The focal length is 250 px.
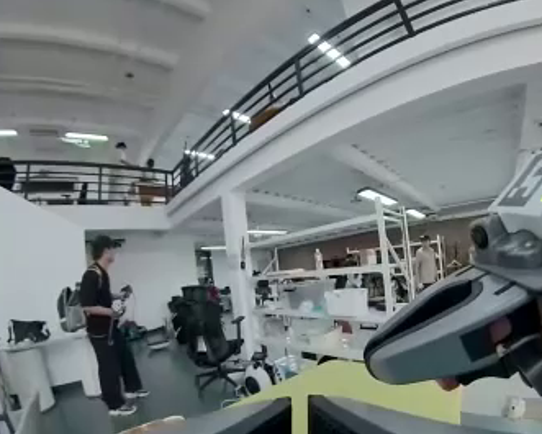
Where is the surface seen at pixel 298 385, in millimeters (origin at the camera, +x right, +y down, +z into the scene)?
(103, 671, 837)

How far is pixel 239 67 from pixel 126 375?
609.6 cm

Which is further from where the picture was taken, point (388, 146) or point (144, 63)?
point (144, 63)

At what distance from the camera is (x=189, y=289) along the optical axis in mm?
2335

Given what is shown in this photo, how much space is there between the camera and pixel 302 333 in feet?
9.27

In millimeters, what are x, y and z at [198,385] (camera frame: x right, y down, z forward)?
(-868, 1860, 2346)

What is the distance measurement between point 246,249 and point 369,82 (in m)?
2.44

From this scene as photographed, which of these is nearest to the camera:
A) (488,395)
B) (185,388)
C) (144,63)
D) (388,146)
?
(488,395)

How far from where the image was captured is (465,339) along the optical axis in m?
0.10

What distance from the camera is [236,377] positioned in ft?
8.02

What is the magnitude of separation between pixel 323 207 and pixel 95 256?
4.50 metres

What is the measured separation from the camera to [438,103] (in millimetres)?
1704

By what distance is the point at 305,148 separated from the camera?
2.49 m

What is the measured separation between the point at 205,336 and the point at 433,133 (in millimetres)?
3414

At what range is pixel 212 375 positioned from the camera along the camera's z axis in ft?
7.88

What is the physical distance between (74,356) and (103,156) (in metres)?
6.75

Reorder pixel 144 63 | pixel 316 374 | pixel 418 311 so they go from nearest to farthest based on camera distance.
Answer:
pixel 418 311 < pixel 316 374 < pixel 144 63

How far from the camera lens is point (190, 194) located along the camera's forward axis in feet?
14.12

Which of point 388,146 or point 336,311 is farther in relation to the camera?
point 388,146

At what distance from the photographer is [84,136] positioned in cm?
648.1

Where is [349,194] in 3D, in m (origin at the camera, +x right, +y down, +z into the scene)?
(1.572, -0.497, 4.925)

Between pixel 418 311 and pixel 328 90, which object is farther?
pixel 328 90

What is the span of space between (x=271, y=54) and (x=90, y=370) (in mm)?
6338
